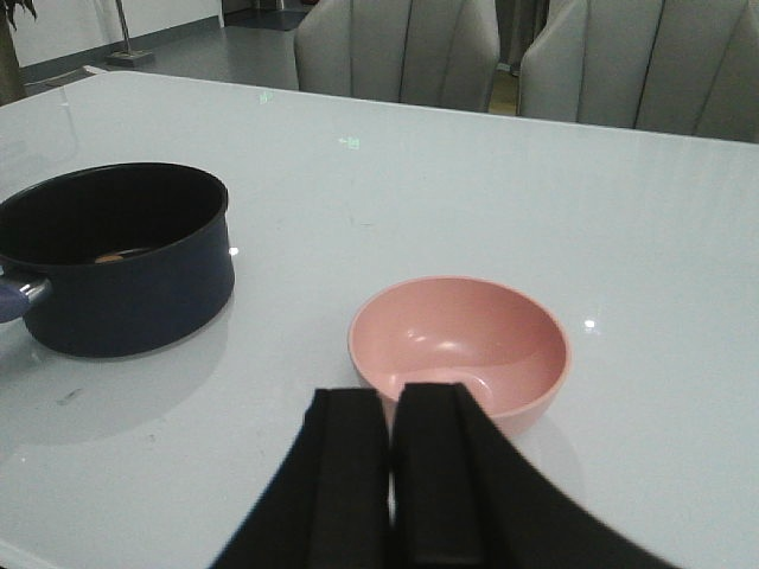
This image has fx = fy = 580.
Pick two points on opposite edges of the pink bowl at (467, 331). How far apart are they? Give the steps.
Actual size: about 13.0 cm
Edges: (351, 329), (566, 371)
Size in pixels = sqrt((566 - 351)^2 + (371 - 329)^2) = 219 px
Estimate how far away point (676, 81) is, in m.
1.11
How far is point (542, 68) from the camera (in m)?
1.13
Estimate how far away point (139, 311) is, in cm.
40.2
